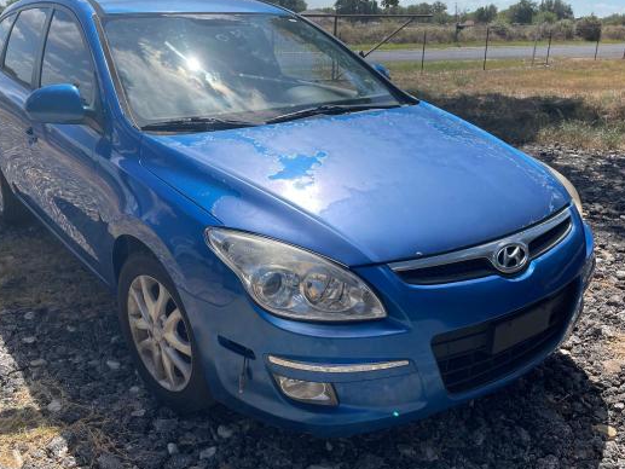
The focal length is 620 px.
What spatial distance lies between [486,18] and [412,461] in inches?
2875

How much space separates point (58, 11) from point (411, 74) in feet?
49.5

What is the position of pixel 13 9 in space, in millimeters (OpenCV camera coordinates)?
(-2235, -1687, 4622)

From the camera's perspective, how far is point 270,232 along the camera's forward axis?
217cm

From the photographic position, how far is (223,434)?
2644 millimetres

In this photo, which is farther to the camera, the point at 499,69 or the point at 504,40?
the point at 504,40

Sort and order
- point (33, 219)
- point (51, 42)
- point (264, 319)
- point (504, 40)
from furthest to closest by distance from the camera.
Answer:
point (504, 40) > point (33, 219) > point (51, 42) > point (264, 319)

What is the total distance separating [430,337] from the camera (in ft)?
6.91

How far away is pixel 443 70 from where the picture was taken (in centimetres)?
1961

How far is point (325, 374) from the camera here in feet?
6.74

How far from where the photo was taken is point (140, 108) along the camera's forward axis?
2880 millimetres

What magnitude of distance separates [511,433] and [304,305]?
1221 mm

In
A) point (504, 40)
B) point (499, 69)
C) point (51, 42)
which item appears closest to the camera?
point (51, 42)

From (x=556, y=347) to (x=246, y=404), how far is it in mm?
1318

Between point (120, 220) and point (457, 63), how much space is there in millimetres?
22319

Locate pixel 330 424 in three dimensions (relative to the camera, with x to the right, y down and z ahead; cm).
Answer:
(6, 66, 214)

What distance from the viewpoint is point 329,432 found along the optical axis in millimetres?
2164

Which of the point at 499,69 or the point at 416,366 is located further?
the point at 499,69

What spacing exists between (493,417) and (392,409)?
0.85m

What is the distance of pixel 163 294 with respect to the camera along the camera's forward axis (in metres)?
2.57

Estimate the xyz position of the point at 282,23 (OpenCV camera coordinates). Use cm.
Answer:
(-19, -133, 395)

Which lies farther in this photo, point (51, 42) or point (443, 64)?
point (443, 64)

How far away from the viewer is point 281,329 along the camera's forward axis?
205 centimetres
